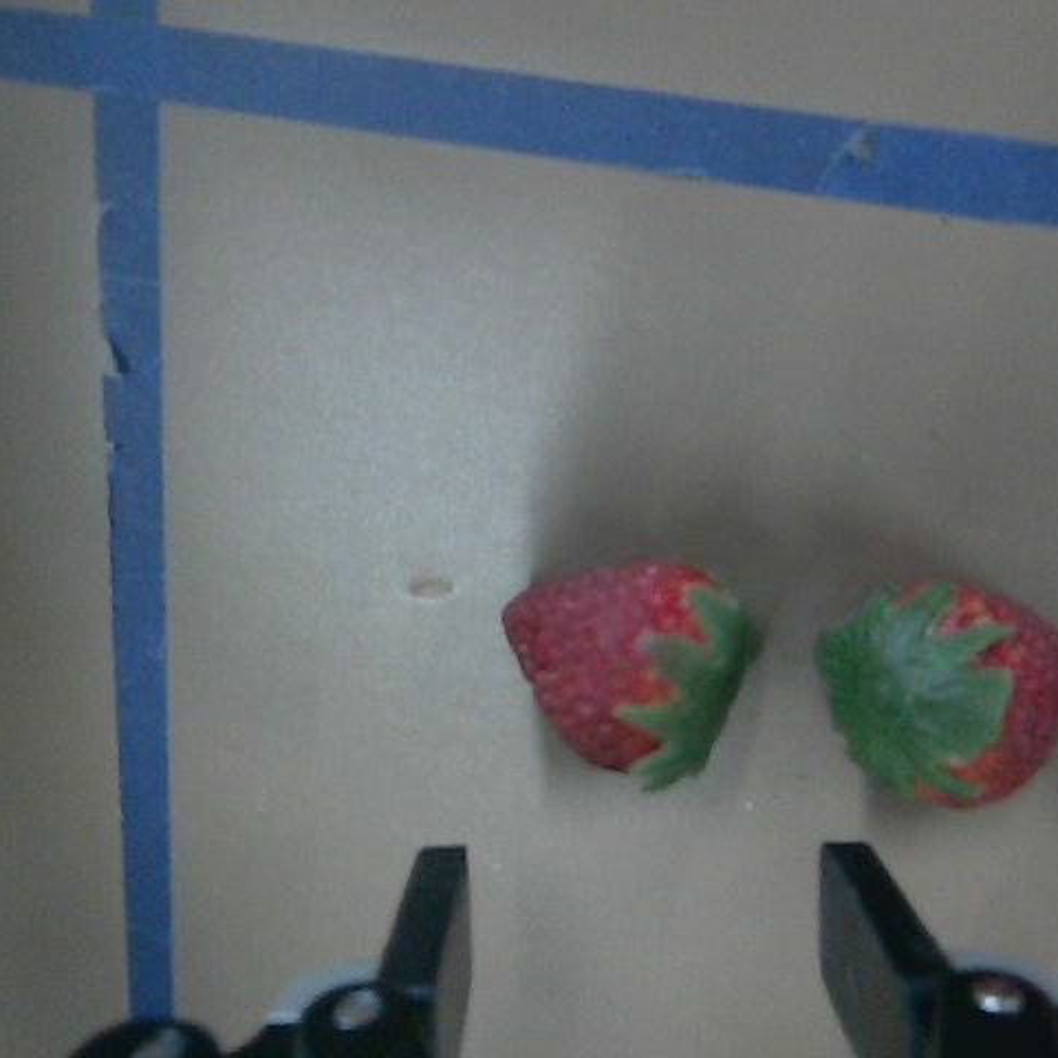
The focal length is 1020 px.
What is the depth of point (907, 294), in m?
0.14
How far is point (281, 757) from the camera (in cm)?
18.0
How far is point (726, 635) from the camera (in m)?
0.14
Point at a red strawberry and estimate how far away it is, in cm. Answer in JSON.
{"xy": [633, 651], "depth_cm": 13.3}
